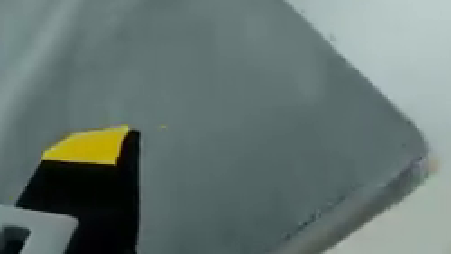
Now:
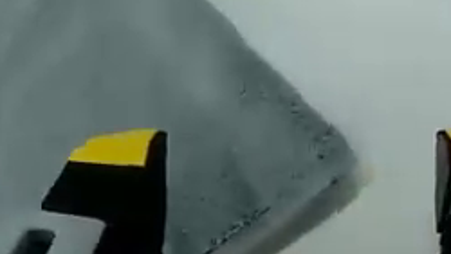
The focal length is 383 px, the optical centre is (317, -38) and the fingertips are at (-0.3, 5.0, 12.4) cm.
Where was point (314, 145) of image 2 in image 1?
[397, 136]
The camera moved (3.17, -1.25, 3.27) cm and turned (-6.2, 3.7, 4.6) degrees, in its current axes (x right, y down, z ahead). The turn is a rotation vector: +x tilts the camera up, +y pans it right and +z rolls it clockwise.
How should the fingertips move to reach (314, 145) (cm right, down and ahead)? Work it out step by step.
Match in image 1: (397, 136)
Lens distortion: large, but it mostly cancels out here
Corrected for the turn = (397, 136) rotated by (6.2, -3.7, -4.6) degrees = (380, 81)
Shift in x = 380 − 314 = 66 px
Pixels from centre = 380 − 317 = 63 px
Depth = (focal length × move right − pixels from centre × move ahead) / shift = (383 × 3.17 − 63 × 3.27) / 66 = (1214.11 − 206.01) / 66 = 1008.1 / 66 = 15.3 cm
Right of the camera ≈ -0.1 cm
Down from the camera ≈ 8.0 cm
From the fingertips = (right, down, depth) − fingertips = (-0.1, 8.0, 15.3) − (-0.3, 5.0, 12.4) = (0.2, 3.0, 2.9) cm
Between the fingers? no
